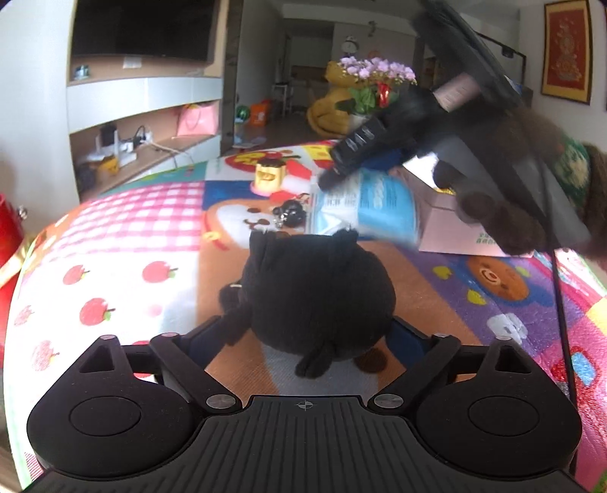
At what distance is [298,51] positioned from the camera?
499.0cm

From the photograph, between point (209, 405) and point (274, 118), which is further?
point (274, 118)

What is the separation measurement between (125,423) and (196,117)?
7.710ft

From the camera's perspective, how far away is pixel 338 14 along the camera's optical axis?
409.7 centimetres

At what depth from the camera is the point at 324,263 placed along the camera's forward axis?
0.115 meters

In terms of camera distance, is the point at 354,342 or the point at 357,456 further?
the point at 354,342

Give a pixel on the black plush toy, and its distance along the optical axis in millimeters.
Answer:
(316,296), 112 millimeters

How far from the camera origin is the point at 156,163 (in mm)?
1420

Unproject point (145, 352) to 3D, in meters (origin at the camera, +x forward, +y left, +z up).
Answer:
(0.082, 0.054, -0.035)

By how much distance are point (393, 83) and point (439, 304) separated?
1.328 m

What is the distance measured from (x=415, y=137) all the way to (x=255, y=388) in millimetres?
188

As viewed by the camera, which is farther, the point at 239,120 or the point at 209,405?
the point at 239,120

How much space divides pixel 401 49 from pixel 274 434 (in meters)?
6.203

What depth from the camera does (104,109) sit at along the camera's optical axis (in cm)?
90.4

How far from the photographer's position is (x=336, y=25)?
4380 mm

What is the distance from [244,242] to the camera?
10.61 inches

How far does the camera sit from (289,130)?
367.5cm

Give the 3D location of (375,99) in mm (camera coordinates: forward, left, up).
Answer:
(1246, -357, 750)
